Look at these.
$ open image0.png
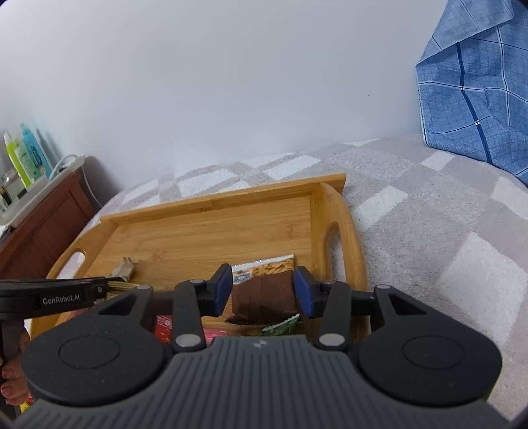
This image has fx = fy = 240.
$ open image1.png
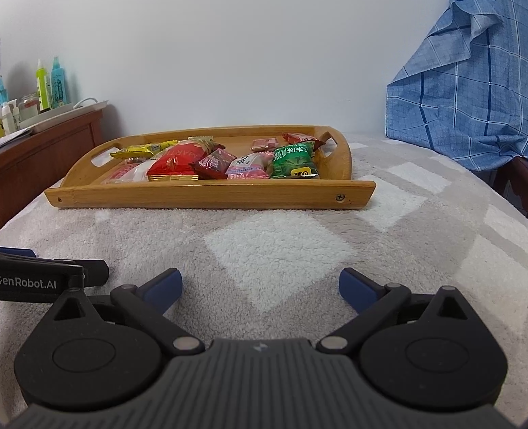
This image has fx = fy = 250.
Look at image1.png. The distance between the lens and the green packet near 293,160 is 9.4 inches.
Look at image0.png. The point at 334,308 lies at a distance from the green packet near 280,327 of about 2.3 inches.
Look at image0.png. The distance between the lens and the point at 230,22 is 13.7 inches.
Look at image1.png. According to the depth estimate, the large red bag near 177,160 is 9.8 inches from the camera.
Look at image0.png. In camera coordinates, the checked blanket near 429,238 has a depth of 7.4 inches.
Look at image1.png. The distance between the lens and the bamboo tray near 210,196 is 8.7 inches.
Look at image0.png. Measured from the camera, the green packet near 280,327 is 4.8 inches away.
